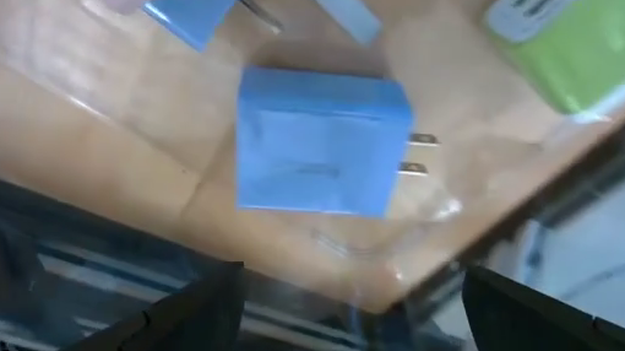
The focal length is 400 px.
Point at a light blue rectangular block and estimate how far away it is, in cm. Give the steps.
Position in the image: (325, 123)
Edge pixels: (237, 136), (404, 148)
Span in the image = √((404 − 237)² + (148 − 136)²) = 167 px
Real span ≈ 5.4 cm
Distance = focal length × real span ÷ span in the image = 400 × 5.4 ÷ 167 = 12.9 cm
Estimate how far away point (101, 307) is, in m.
0.182
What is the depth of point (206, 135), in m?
0.159
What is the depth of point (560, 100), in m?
0.120
